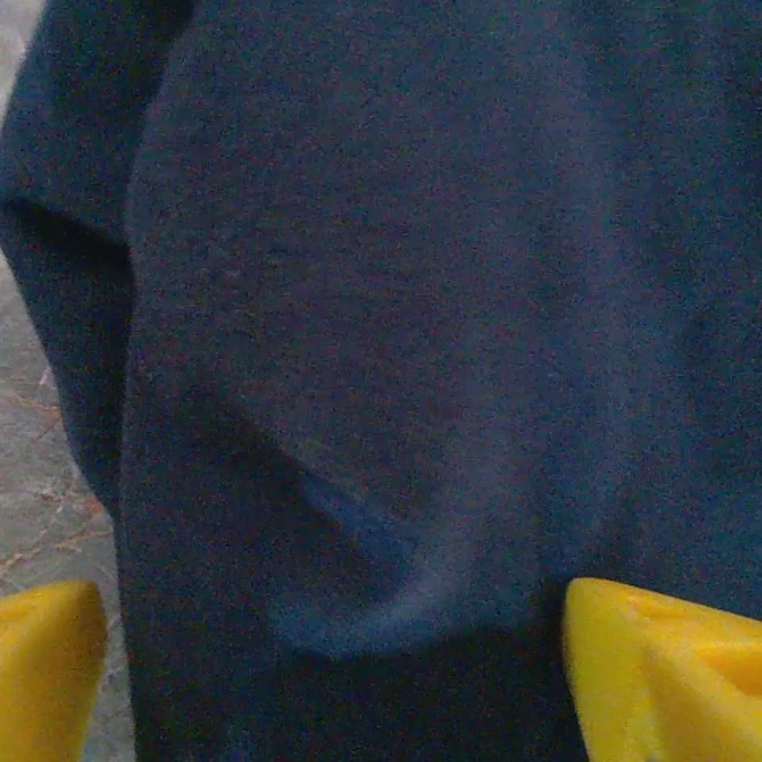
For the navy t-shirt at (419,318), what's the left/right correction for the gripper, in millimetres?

My estimate is 13 mm to the right.

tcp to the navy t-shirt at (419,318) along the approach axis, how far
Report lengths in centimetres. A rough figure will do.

2 cm from the fingertips.

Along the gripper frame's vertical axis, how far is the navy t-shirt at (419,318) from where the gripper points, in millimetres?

Go 39 mm up.

